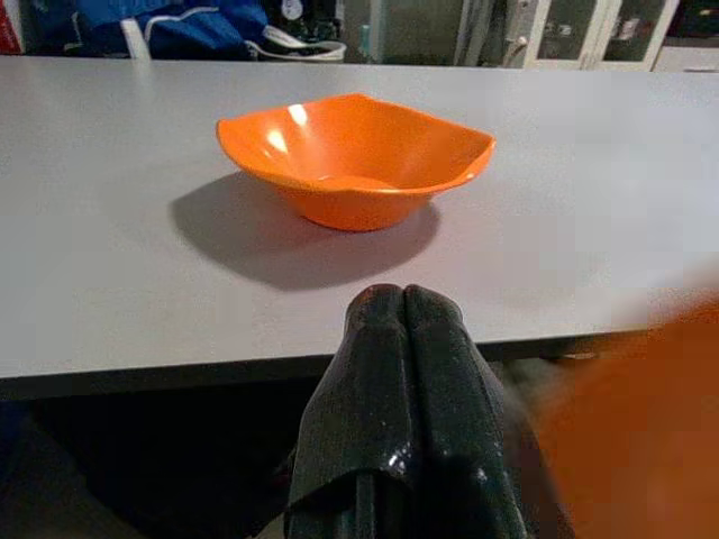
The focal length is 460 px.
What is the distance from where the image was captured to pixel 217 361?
22.3cm

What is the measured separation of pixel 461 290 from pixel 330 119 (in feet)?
0.66

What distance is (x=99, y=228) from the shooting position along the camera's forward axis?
314 millimetres

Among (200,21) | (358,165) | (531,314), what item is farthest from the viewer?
(200,21)

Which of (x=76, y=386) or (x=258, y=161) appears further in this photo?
(x=258, y=161)

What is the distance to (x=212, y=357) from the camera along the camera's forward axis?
0.735 ft

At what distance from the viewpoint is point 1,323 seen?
9.24 inches

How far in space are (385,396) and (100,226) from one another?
0.32m

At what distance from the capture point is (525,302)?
273mm

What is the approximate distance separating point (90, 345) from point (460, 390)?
222 millimetres

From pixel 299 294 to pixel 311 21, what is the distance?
96.5cm

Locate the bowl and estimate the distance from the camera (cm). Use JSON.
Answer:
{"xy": [354, 156], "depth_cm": 38.7}

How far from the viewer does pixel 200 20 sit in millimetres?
788

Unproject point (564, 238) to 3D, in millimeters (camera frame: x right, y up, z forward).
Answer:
(147, 24, 336)

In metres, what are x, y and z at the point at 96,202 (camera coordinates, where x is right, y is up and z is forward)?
(-0.202, 0.052, 0.343)

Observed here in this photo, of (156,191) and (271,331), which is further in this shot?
(156,191)

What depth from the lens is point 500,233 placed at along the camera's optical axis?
336 millimetres

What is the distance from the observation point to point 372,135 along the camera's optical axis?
1.269 ft
